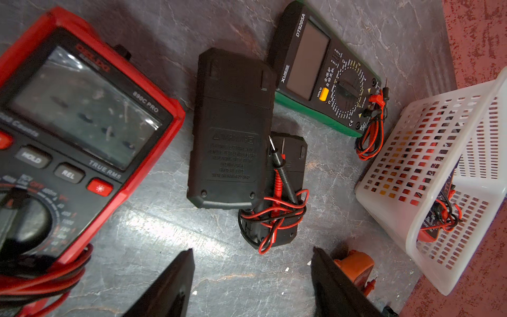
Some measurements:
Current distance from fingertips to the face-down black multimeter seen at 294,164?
approx. 4.7 inches
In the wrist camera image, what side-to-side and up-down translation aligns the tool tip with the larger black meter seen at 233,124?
0.6 inches to the left, 1.8 inches up
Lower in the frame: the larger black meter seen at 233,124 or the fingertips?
the fingertips
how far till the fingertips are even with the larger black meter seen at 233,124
approx. 2.9 inches
